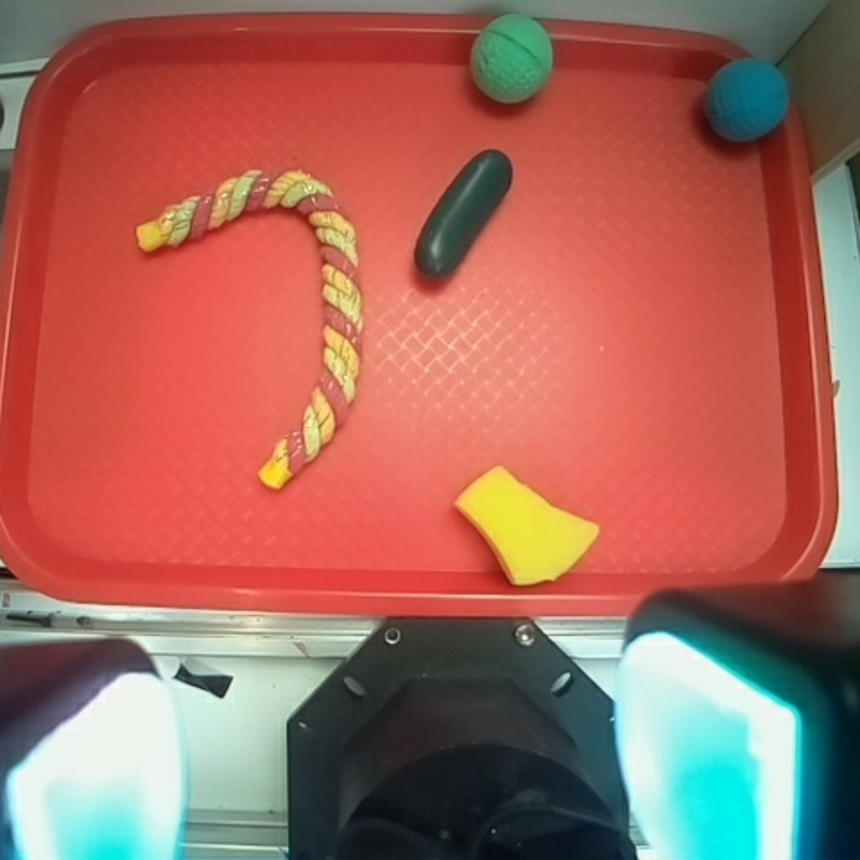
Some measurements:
If the blue ball at <744, 99> were pushed toward the left edge of the photo, would it get horizontally farther from the yellow sponge? no
Which direction, right or left, is a sideways-moving arm going if it passes over the blue ball at <744, 99> before the yellow sponge? left
